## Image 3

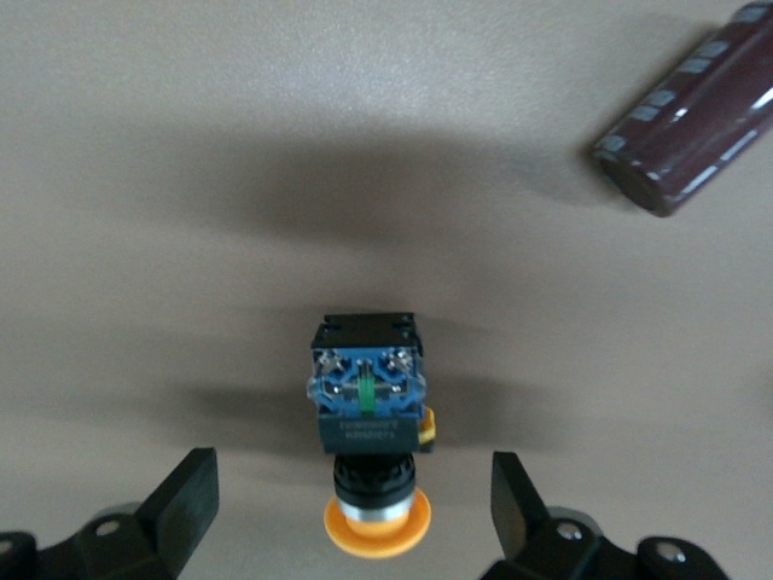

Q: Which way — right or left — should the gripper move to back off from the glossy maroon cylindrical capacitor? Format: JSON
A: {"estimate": "left"}
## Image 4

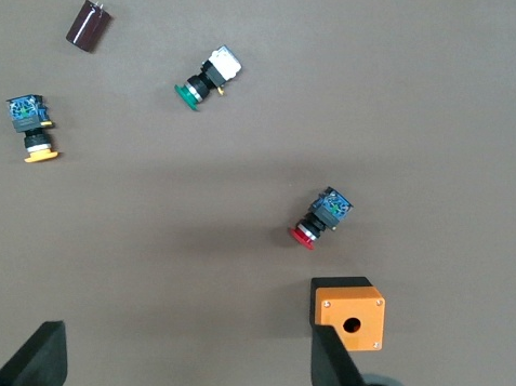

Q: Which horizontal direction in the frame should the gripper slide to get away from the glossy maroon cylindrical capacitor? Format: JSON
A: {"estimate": "right"}
